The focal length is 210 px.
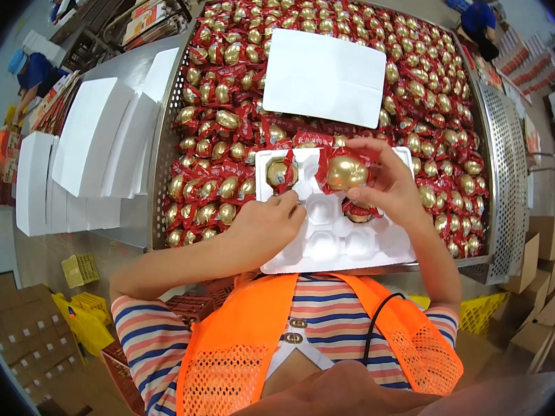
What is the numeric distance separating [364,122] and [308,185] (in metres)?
0.25

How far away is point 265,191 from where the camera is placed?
0.34 meters

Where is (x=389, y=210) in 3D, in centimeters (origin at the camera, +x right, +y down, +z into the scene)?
(13.9, 0.4, 23.9)

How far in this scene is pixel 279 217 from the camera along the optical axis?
0.26m

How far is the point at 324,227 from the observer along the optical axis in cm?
38.0

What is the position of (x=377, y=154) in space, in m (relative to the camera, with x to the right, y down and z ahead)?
(0.120, -0.065, 0.232)

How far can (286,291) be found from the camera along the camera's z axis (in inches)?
11.32

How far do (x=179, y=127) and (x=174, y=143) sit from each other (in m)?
0.05

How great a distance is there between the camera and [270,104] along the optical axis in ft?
1.33

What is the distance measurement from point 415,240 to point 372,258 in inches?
3.04

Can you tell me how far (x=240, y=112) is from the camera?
1.682ft

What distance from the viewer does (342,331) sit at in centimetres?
23.1

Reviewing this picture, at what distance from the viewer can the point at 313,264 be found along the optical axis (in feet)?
1.08

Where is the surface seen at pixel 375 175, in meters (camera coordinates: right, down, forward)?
(0.137, -0.046, 0.277)

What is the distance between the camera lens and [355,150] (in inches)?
9.25
